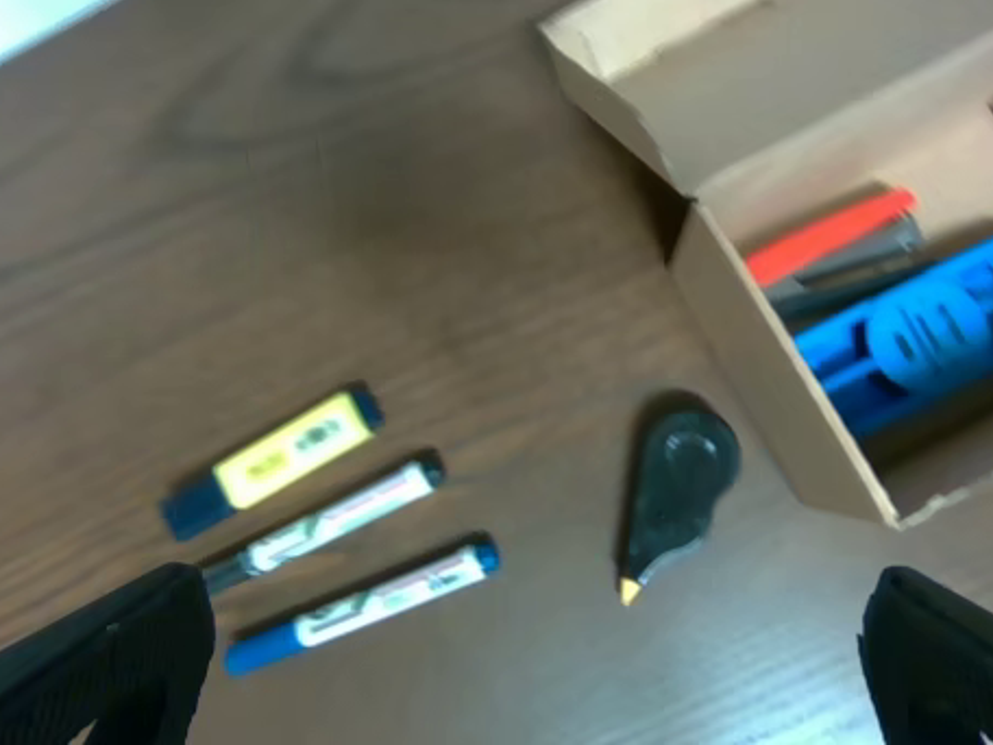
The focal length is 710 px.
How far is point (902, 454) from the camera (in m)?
0.337
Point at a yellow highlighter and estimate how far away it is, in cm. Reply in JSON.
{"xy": [275, 462], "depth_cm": 34.5}
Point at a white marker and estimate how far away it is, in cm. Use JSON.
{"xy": [319, 526], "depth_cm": 34.0}
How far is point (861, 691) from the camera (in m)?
0.324
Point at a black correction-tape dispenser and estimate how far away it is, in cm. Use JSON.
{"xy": [678, 473], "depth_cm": 33.0}
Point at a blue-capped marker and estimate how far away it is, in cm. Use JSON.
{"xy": [362, 600], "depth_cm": 33.3}
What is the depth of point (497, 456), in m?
0.352
